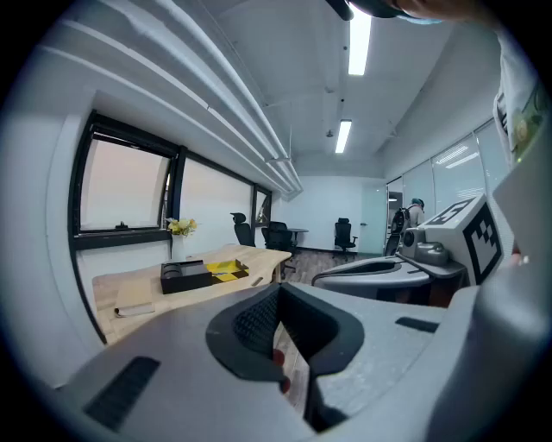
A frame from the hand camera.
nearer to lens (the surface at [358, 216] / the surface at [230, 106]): The surface at [230, 106]
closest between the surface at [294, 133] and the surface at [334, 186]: The surface at [294, 133]
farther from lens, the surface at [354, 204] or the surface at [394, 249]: The surface at [354, 204]
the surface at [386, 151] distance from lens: 3.08 m
